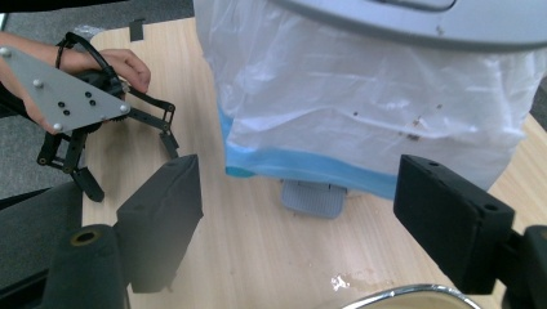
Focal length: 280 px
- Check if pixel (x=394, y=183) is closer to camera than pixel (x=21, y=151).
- yes
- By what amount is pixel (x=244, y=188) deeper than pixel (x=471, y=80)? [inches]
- Looks like 8 inches.
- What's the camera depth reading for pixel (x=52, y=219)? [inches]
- 15 inches from the camera.
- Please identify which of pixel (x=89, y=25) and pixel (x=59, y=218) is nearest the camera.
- Pixel (x=59, y=218).
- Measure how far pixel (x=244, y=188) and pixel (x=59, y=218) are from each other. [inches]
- It's about 10 inches.
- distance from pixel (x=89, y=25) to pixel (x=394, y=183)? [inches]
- Roughly 67 inches in a straight line.
